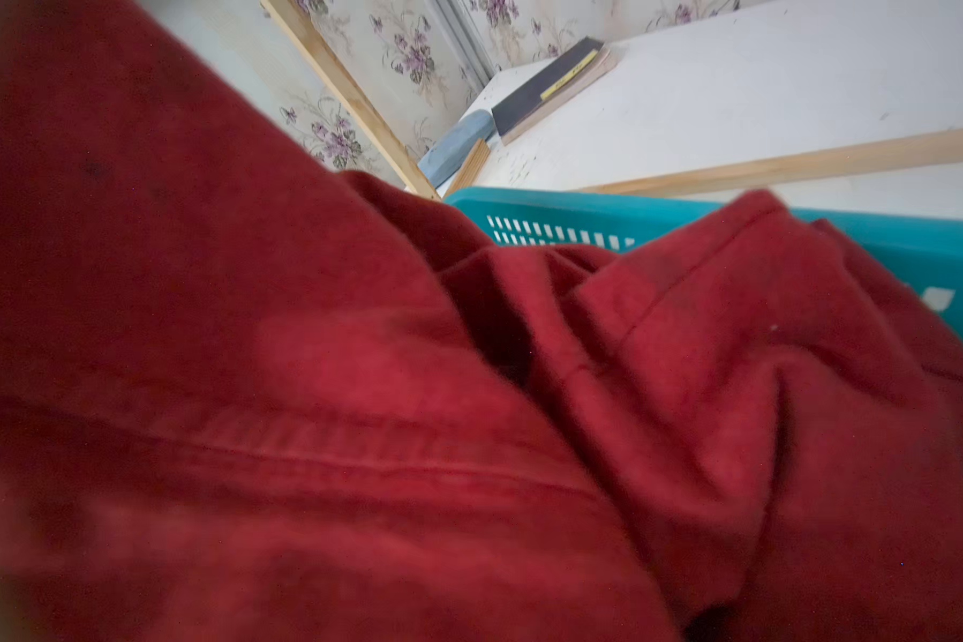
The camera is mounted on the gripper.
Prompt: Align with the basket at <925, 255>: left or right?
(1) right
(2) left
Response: 1

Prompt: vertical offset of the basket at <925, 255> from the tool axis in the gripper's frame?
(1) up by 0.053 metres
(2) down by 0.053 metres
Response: 1

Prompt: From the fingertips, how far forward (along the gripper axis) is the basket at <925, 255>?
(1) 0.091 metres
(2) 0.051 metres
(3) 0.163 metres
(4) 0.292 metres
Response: 2

